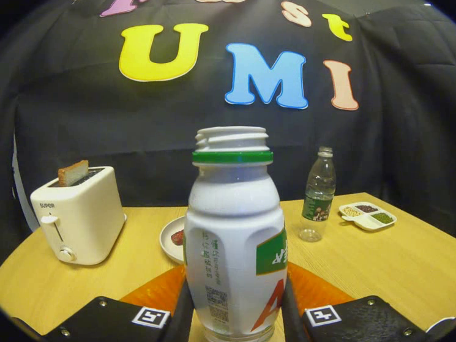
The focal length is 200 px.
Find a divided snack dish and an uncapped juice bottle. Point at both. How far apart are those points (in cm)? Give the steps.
Divided snack dish: at (368, 216), depth ~ 48.1 cm
Uncapped juice bottle: at (234, 243), depth ~ 8.0 cm
Difference in the image plane ~ 37.2 cm
Depth difference = 48.1 - 8.0 = 40.1 cm
Total distance = sqrt(difference in the image plane**2 + depth difference**2) = sqrt(37.2**2 + 40.1**2) = 54.7 cm
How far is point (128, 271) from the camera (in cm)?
27.5
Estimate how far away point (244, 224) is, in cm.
8.1
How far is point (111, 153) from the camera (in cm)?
52.0
